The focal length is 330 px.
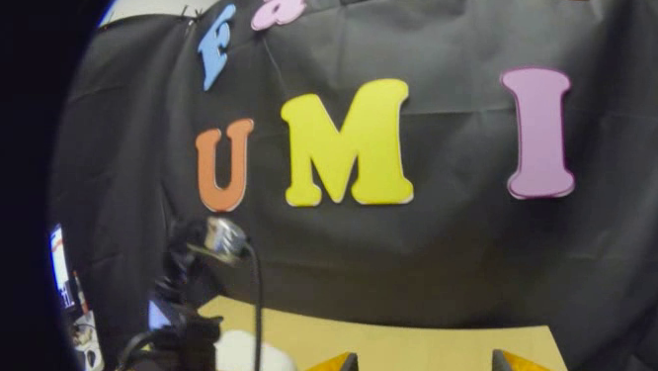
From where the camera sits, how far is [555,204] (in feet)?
1.90

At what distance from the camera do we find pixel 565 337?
57.4 cm

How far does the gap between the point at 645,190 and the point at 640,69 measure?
34.7 centimetres

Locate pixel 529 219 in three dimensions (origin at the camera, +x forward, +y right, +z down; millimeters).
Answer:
(607, 432, 70)

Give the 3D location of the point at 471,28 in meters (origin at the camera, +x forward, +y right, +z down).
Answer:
(0.632, 0.292, -0.438)

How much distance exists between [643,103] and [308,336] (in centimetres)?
109.4

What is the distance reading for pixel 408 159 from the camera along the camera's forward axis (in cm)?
72.0

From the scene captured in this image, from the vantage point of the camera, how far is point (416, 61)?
2.288 ft

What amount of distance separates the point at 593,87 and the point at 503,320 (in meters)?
0.68

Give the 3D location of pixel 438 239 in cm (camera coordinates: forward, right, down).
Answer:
(69.6, 24.7, 13.7)

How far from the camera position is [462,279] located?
68.4 centimetres

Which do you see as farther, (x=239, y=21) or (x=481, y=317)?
(x=239, y=21)

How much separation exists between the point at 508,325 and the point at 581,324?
0.20 metres

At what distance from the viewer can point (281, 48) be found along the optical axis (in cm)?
87.6

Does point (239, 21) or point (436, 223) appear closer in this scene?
point (436, 223)

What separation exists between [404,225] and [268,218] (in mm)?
399

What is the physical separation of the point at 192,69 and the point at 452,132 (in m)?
0.99

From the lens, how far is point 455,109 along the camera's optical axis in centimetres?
66.3

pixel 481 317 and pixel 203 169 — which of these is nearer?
pixel 481 317

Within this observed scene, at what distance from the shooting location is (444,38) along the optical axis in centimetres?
66.4

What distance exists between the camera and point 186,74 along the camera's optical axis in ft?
3.64
